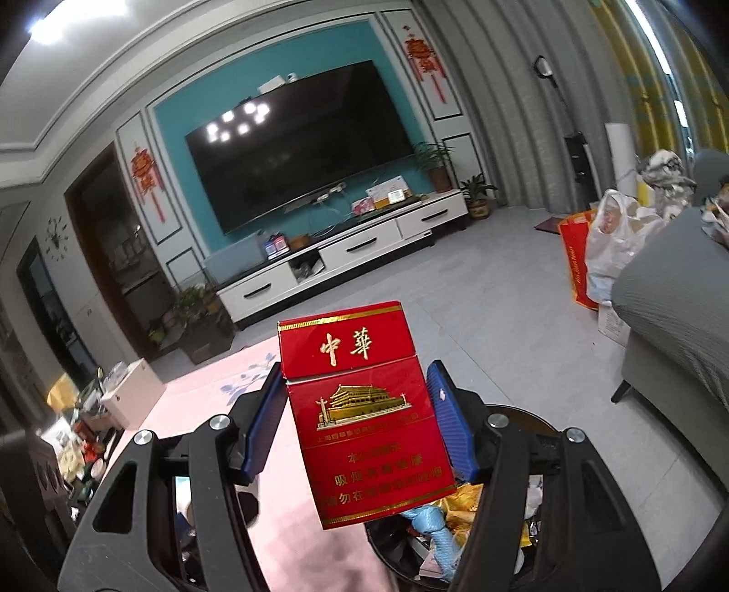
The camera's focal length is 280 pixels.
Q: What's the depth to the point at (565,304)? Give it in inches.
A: 36.3in.
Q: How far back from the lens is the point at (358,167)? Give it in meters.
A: 2.032m.
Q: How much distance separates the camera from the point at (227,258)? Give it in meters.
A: 1.915m.
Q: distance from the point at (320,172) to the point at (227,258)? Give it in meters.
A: 0.963m.
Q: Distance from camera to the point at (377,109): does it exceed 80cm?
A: Yes.
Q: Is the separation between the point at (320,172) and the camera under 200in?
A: Yes.
